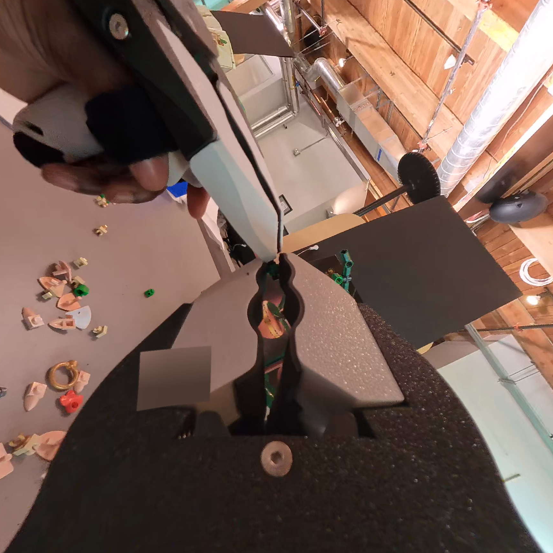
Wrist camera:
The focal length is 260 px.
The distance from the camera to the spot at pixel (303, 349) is 0.08 m.
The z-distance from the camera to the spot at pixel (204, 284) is 0.53 m.
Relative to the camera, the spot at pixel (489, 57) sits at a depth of 2.44 m.
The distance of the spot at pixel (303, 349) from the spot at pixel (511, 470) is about 5.54 m.
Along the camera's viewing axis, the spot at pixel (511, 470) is 3.57 m out.
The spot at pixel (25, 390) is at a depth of 0.16 m.
